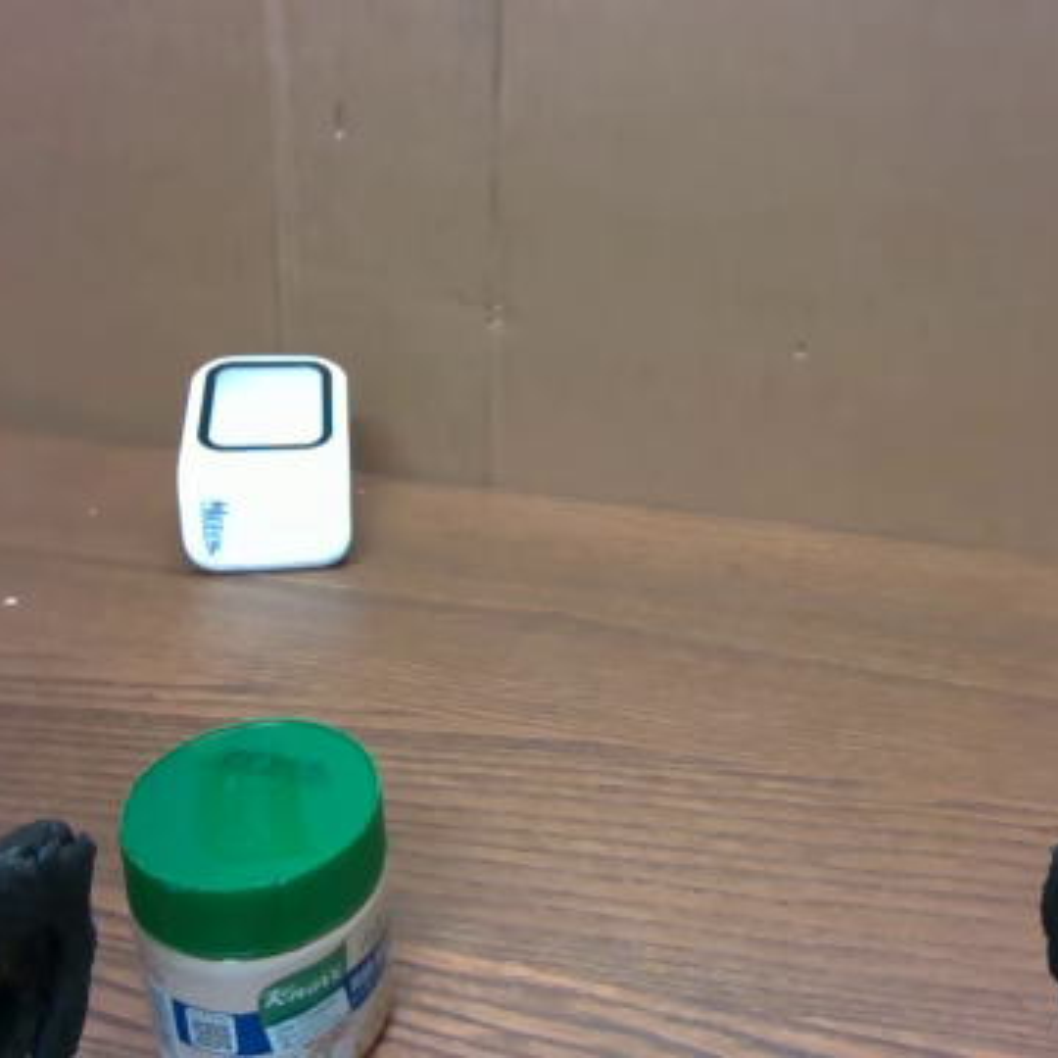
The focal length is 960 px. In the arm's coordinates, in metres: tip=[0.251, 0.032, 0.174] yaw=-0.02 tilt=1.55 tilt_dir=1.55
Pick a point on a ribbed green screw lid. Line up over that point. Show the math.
Ribbed green screw lid: pixel (257, 806)
Where the gripper would land: below the image
Error right in the image ≈ -0.080 m
Error up in the image ≈ 0.120 m
Image right, in the arm's axes = (cos(yaw), sin(yaw)) = (cos(-0.02), sin(-0.02)) = (1.000, -0.020)
Image up, in the arm's axes = (-sin(yaw), cos(yaw)) = (0.020, 1.000)
Move = error right * image right + error up * image up = -0.080 * (1.000, -0.020) + 0.120 * (0.020, 1.000) = (-0.078, 0.122) m
New position = tip + move = (0.251, 0.032) + (-0.078, 0.122) = (0.173, 0.154) m
Distance to move = sqrt((-0.078)^2 + 0.122^2) = 0.145 m
Already lined up (within 0.02 m)? 0.145 >= 0.02, so no
